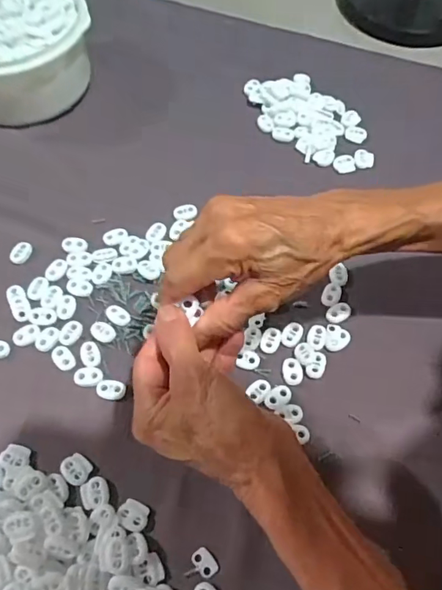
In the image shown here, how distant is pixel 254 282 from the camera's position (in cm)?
27.5

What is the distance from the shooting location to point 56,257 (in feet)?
1.42

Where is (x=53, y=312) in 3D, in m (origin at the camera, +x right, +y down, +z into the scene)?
(-0.139, 0.016, 0.403)

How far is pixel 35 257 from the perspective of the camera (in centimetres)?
43.3

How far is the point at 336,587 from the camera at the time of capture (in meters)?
0.22

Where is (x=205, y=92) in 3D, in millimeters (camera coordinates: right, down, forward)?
(-19, -235, 597)

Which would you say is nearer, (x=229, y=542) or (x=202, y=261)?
(x=202, y=261)

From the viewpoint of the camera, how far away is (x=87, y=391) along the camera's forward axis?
0.37 metres

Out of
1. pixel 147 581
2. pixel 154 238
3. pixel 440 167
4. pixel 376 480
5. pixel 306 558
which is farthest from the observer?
pixel 440 167

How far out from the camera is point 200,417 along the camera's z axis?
241mm

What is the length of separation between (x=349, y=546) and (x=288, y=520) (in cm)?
3.8

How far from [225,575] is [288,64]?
55.7cm

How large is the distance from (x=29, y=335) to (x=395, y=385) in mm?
298

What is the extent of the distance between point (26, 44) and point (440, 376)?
474mm

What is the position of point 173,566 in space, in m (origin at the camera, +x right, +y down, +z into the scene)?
(-0.032, 0.183, 0.308)

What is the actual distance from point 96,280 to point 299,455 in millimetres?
246

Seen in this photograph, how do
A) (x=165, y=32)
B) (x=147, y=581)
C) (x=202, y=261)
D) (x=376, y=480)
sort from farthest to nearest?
(x=165, y=32) > (x=376, y=480) > (x=147, y=581) > (x=202, y=261)

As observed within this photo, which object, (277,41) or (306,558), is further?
(277,41)

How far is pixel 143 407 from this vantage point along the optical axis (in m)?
0.27

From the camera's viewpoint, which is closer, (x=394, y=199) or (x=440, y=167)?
(x=394, y=199)

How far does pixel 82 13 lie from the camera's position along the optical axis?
49.7 centimetres

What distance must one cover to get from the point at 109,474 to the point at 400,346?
253 mm

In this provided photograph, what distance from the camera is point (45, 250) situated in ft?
1.44
